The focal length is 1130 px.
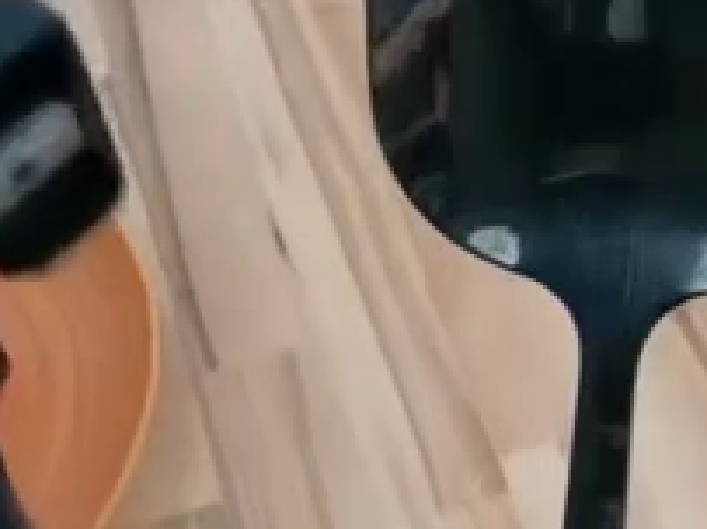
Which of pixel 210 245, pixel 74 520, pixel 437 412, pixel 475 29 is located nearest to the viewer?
pixel 475 29

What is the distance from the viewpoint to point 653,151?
96 mm

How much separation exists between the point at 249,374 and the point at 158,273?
0.193 ft

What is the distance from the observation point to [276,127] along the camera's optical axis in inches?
19.49

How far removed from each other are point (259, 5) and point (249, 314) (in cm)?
16.3

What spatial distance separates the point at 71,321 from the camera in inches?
16.82

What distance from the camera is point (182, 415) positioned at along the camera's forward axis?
419mm

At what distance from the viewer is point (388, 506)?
395mm

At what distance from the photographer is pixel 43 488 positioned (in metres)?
0.394

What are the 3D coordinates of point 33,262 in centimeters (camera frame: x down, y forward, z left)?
(0.1, 25.1, 6.7)

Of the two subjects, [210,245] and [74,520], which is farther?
[210,245]

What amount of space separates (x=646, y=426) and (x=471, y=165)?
330 millimetres

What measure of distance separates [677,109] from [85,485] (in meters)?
0.323

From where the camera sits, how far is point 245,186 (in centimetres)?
47.8

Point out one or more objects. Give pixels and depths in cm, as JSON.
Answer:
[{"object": "silver spoon", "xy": [632, 22], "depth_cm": 9.3}]

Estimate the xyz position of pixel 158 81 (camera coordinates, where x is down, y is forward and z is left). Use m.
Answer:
(-0.076, 0.512, 0.081)

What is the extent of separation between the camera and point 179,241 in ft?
1.523
